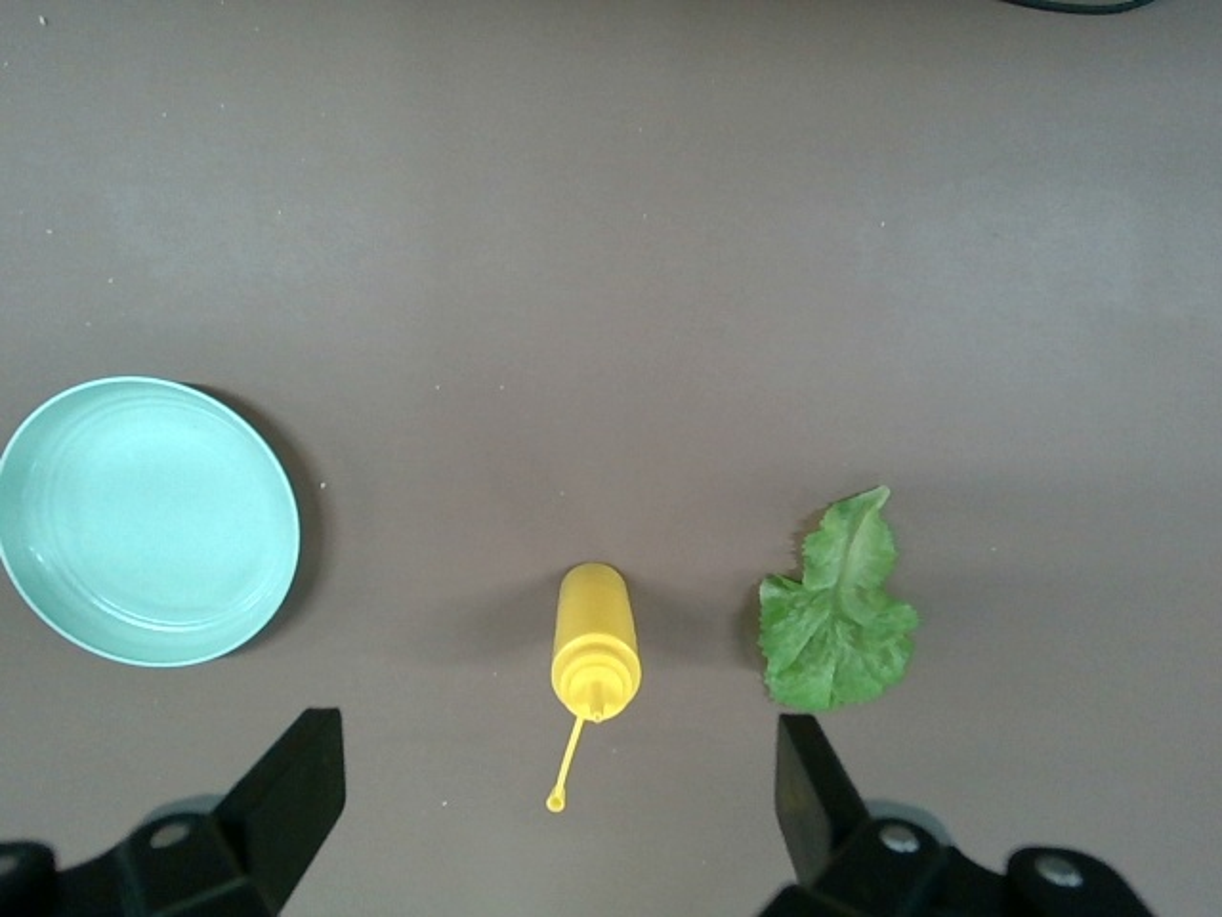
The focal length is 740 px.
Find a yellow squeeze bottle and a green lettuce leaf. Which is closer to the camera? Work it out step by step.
Yellow squeeze bottle: at (594, 640), depth: about 39.5 cm
Green lettuce leaf: at (839, 618), depth: about 53.0 cm
Compare the depths: 39.5 < 53.0
Answer: yellow squeeze bottle
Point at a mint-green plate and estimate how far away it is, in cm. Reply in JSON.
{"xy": [151, 522], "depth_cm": 50.5}
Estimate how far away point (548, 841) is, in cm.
56.4
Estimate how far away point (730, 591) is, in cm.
53.4
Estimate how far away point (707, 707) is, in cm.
54.9
